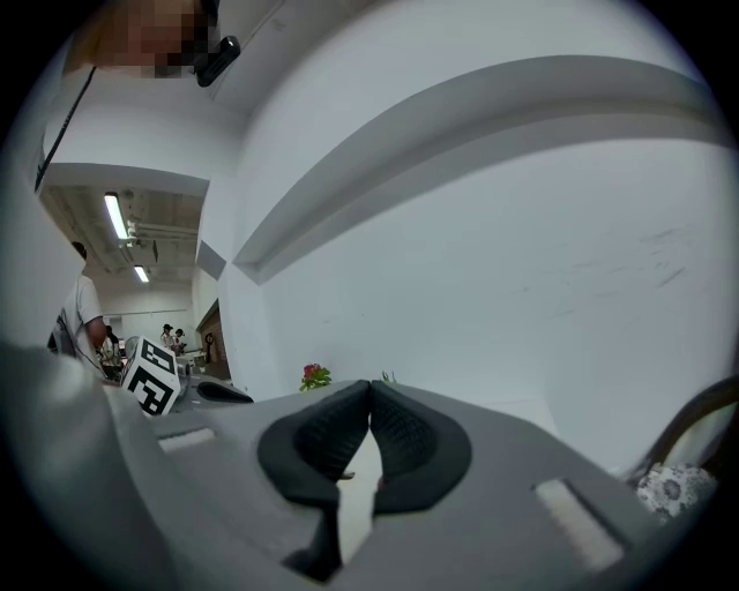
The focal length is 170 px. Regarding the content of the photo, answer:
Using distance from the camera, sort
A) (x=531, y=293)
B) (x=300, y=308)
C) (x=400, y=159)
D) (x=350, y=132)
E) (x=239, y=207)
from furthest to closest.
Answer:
(x=239, y=207) > (x=300, y=308) > (x=400, y=159) > (x=350, y=132) > (x=531, y=293)

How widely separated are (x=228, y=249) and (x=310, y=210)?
66.0 cm

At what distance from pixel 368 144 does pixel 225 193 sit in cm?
114.7

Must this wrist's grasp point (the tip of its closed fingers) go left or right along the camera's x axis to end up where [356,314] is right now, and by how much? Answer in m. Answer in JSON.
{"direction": "left", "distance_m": 0.042}

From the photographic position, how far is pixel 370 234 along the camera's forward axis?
52.4 cm

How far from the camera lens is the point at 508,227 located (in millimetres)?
319

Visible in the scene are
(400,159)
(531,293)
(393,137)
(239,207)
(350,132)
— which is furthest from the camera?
(239,207)

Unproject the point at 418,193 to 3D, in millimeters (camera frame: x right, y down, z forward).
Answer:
(130, -279, 433)

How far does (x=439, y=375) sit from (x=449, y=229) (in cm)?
37.6

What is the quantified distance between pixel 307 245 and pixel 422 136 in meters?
0.57

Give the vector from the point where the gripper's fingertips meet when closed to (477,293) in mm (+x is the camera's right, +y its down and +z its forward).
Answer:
(251, -54, 259)

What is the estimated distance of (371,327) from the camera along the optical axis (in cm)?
52.9

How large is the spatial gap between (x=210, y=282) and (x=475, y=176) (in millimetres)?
2476

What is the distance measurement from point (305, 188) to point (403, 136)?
0.34 m

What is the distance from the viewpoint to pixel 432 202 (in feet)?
1.36

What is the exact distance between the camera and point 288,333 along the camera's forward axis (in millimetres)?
806

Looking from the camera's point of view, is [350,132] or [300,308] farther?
[300,308]

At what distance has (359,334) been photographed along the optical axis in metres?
0.56

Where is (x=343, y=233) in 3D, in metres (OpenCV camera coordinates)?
(-0.096, -0.211, 0.584)

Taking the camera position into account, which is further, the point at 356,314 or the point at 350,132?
the point at 356,314

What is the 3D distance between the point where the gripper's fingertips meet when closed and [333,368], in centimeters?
59.1

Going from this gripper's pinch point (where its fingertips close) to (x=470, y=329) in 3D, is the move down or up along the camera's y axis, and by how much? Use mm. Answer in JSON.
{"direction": "down", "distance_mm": 30}

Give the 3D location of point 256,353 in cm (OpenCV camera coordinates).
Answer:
(-66.8, 34.8, 88.5)

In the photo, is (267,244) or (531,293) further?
(267,244)

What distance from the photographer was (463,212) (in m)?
0.37

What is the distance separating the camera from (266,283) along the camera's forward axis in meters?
0.93

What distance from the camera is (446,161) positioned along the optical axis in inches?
15.05
